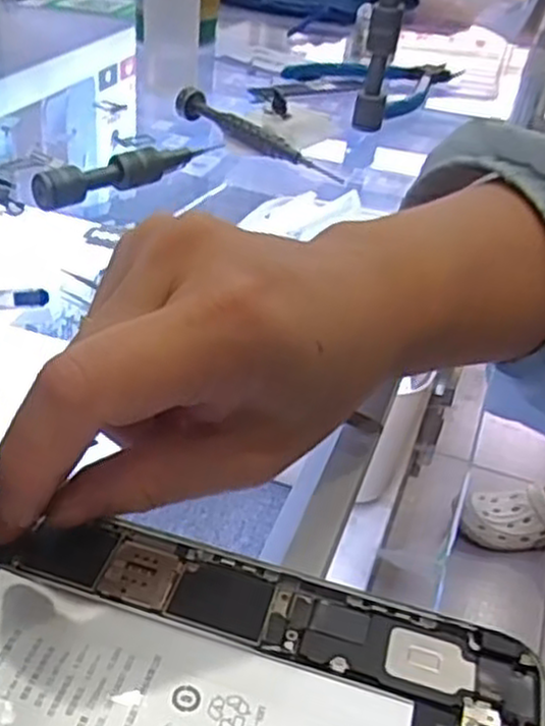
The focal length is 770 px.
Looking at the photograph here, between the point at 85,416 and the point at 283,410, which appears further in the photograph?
the point at 283,410

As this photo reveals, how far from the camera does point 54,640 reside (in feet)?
0.54

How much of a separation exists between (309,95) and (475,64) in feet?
2.44

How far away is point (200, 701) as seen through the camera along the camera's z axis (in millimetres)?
158

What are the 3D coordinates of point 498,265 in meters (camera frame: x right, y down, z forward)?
(0.067, -0.029, 0.253)

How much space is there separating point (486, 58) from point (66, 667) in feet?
3.83

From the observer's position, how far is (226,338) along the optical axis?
0.539ft

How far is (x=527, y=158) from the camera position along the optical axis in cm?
28.9

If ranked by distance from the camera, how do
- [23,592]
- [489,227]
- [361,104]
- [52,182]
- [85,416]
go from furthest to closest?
[361,104] → [52,182] → [489,227] → [23,592] → [85,416]

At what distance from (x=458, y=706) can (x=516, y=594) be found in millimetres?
1381

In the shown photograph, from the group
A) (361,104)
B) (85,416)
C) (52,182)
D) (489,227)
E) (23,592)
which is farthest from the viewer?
(361,104)

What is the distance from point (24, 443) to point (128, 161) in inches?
9.89

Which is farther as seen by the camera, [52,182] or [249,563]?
[52,182]

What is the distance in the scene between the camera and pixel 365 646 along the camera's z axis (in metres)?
0.18

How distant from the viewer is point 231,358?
0.17m

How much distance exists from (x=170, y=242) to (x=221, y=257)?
1.3cm

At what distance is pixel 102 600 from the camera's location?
0.18 m

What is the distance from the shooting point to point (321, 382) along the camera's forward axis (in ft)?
0.62

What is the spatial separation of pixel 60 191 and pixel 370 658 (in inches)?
10.38

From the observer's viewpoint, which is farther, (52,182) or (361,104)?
(361,104)

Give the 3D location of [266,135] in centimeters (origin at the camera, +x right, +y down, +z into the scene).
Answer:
(-0.7, -12.3, 44.0)

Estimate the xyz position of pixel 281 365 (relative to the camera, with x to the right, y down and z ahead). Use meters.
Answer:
(0.001, 0.001, 0.178)

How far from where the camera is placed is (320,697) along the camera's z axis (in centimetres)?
16.4
